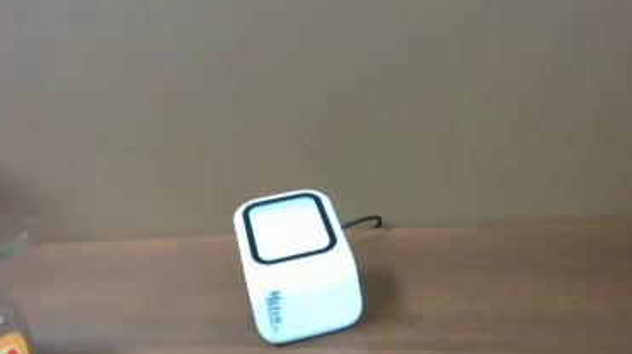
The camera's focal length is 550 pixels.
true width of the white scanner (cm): 9
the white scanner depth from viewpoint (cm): 46
